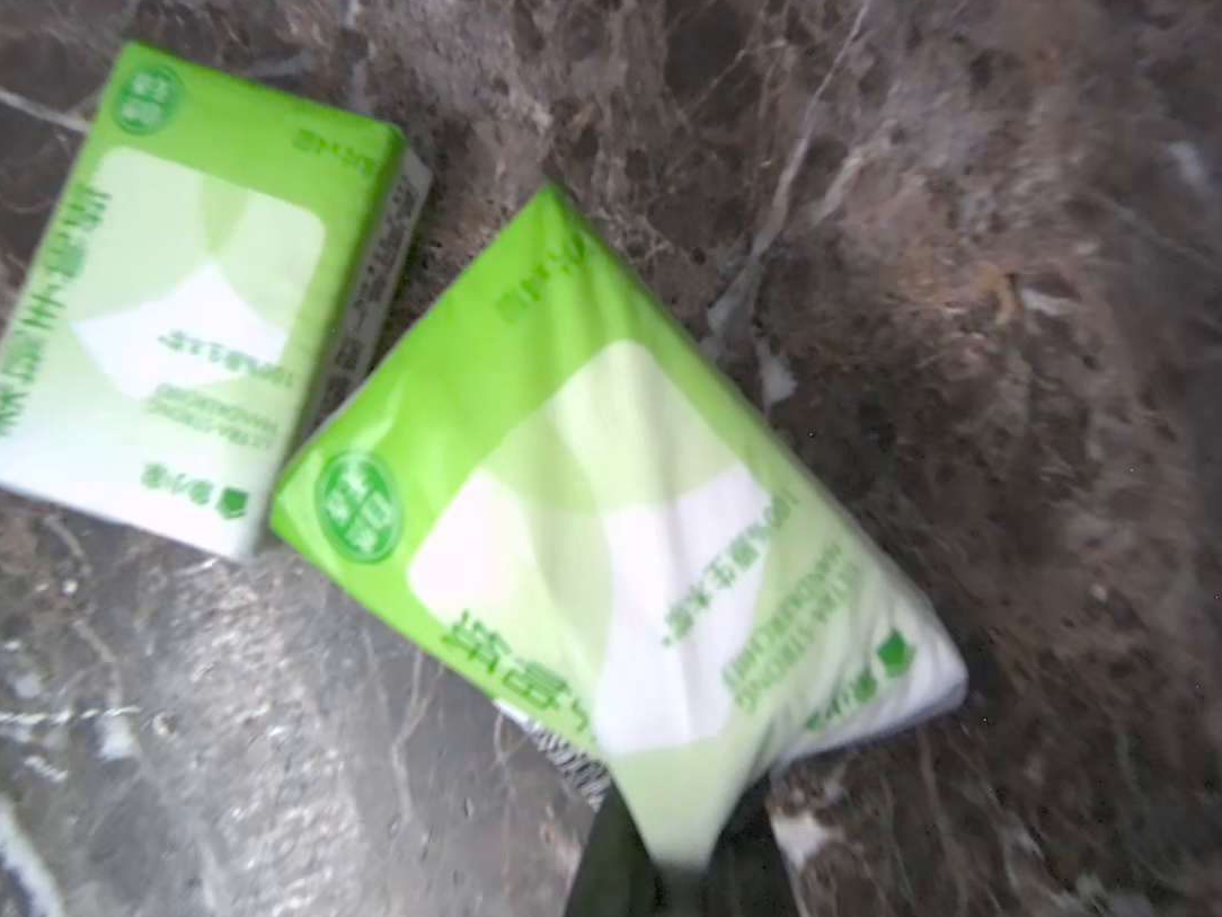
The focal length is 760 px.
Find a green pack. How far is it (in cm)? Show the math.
Position in the image: (549, 493)
Opposite edges: (401, 343), (785, 760)
Apparent size = √((785 - 401)² + (760 - 343)²) = 567 px
True size ≈ 6.2 cm
Depth = focal length · true size / apparent size = 760 · 6.2 / 567 = 8.3 cm
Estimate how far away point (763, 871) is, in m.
0.076
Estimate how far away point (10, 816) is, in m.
0.140
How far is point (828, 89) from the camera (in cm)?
15.5
